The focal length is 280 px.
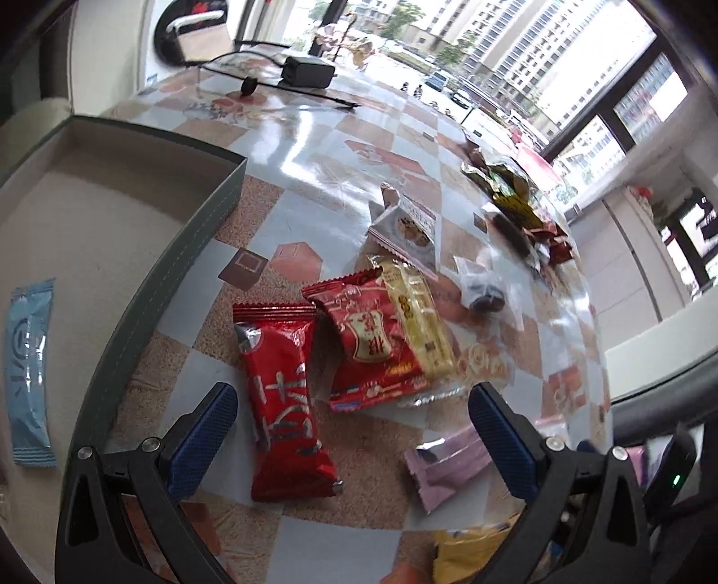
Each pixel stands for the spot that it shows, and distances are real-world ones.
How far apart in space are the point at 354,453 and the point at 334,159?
0.750ft

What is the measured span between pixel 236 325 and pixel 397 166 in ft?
0.746

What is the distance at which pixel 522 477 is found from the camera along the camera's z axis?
0.193 feet

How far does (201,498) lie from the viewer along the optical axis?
0.088m

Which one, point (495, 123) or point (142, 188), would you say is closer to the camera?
point (142, 188)

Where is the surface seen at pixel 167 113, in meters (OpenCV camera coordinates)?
(-0.186, -0.195, 0.178)

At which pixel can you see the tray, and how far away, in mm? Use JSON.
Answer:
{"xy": [180, 265], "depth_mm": 116}

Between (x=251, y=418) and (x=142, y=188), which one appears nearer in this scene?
(x=251, y=418)

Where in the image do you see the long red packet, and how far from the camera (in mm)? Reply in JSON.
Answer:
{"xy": [283, 400], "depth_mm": 107}

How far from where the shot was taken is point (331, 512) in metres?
0.107

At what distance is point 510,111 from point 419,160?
3.134 meters

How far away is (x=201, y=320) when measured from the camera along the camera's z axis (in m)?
0.124

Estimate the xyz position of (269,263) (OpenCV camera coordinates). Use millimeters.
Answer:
(-48, -25, 154)

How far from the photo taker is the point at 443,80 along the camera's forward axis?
2.479 metres

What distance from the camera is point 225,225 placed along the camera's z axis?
0.506 feet

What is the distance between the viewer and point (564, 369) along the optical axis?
0.230 m

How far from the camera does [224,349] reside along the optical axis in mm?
124

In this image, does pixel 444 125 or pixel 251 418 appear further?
pixel 444 125

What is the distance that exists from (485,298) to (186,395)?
200mm
